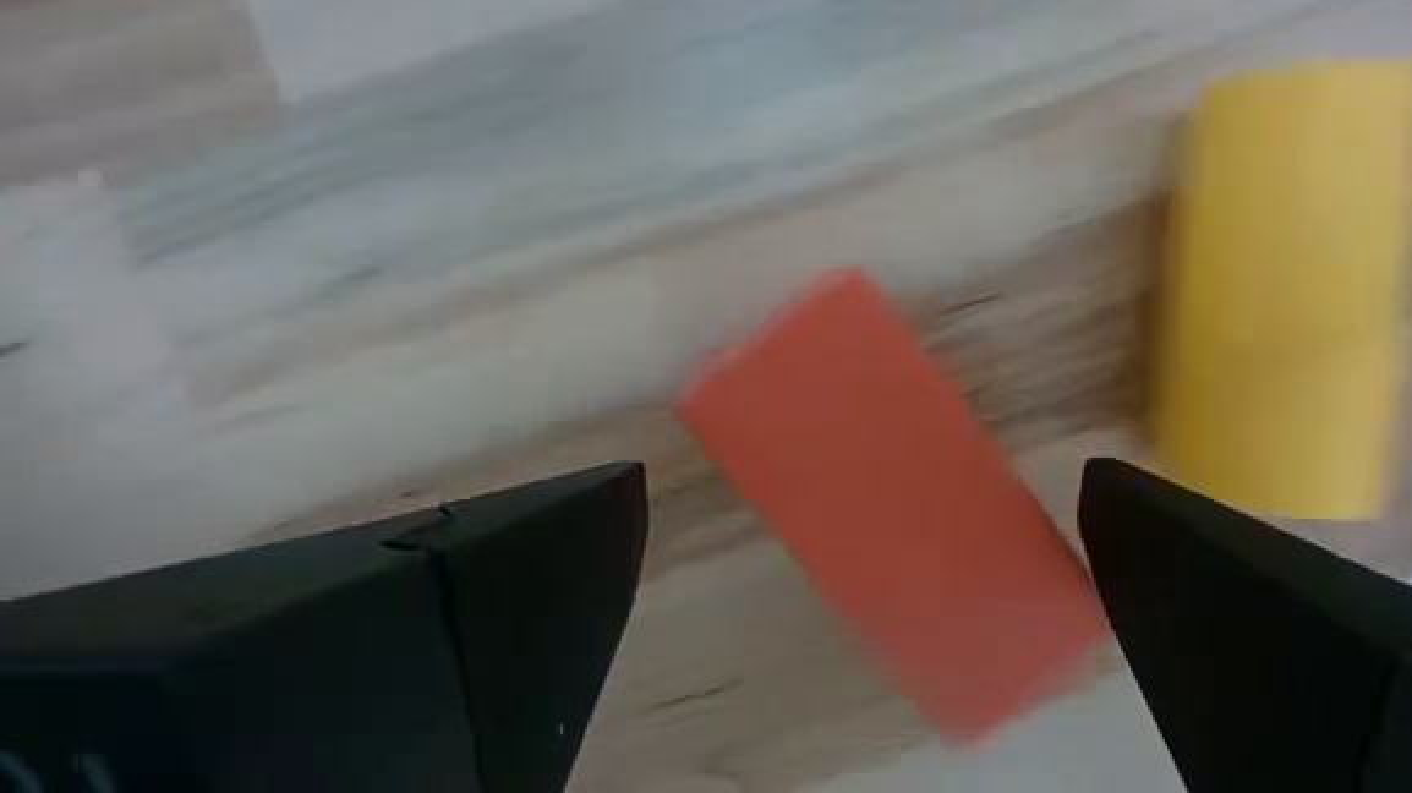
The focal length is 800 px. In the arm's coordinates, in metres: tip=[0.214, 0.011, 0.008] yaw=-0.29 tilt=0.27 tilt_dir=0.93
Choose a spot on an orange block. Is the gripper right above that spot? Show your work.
Orange block: pixel (828, 417)
Where the gripper would land: (861, 494)
Offset right in the picture ≈ -0.005 m
Offset up in the picture ≈ 0.011 m
Picture right, in the arm's axes = (cos(yaw), sin(yaw)) = (cos(-0.29), sin(-0.29)) = (0.958, -0.286)
Picture up, in the arm's axes = (-sin(yaw), cos(yaw)) = (0.286, 0.958)
Move = offset right × picture right + offset up × picture up = -0.005 × (0.958, -0.286) + 0.011 × (0.286, 0.958) = (-0.002, 0.012) m
New position = tip + move = (0.214, 0.011) + (-0.002, 0.012) = (0.212, 0.023) m
Distance to move = √((-0.002)² + 0.012²) = 0.012 m
Lined up (within 0.02 m)? 0.012 < 0.02, so yes
